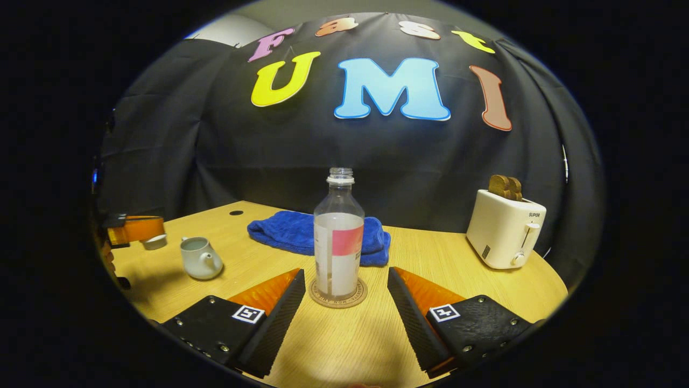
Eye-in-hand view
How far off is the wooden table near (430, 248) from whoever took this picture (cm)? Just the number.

33.8

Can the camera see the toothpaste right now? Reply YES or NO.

NO

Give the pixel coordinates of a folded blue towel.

(301, 229)

